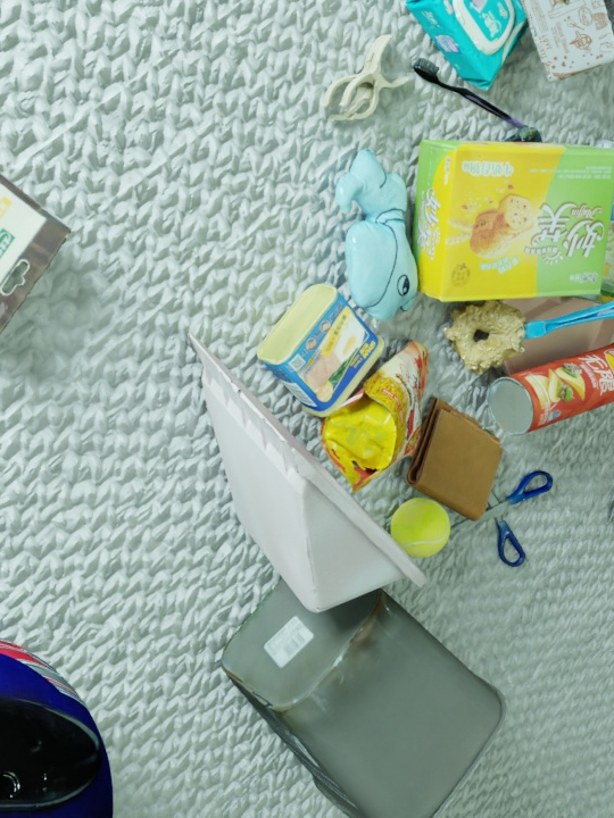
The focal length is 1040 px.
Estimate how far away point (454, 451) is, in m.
1.166
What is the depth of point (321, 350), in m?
0.974
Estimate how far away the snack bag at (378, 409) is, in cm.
103.6
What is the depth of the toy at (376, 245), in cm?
102.1
